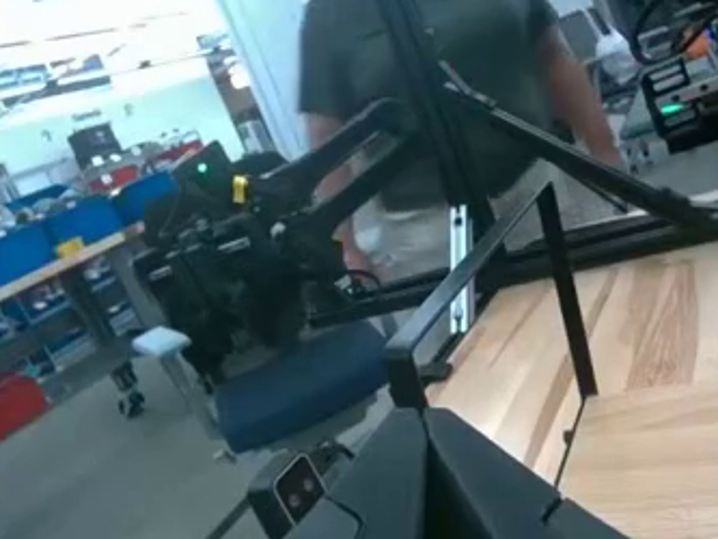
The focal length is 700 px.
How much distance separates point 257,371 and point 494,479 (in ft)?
5.554

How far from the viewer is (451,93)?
747 mm

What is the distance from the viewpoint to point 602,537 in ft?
0.208

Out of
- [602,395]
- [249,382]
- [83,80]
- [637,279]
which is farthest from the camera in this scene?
[83,80]

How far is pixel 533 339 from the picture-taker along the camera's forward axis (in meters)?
0.628

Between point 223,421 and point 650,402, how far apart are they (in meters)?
1.303

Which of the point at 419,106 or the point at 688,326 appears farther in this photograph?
the point at 419,106

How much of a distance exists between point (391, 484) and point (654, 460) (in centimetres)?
37.9

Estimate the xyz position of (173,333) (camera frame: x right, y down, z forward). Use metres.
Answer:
(-0.454, 0.158, 1.697)

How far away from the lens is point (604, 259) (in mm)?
730

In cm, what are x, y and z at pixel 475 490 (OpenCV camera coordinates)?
(1.3, 2.4, 7.5)

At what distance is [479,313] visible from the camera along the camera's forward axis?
2.465 feet

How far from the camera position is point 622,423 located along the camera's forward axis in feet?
1.475

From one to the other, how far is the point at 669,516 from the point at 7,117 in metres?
3.766

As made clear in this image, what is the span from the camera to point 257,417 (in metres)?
1.525

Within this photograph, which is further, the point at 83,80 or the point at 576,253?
the point at 83,80

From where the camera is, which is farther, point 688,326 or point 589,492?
point 688,326

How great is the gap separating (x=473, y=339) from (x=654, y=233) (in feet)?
0.694

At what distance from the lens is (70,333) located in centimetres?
311.6

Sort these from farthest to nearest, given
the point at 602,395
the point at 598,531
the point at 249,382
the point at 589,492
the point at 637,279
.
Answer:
the point at 249,382 → the point at 637,279 → the point at 602,395 → the point at 589,492 → the point at 598,531

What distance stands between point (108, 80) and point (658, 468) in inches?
148.57

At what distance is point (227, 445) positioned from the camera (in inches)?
63.72

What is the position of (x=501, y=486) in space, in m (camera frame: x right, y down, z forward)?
(0.015, 0.024, 0.075)
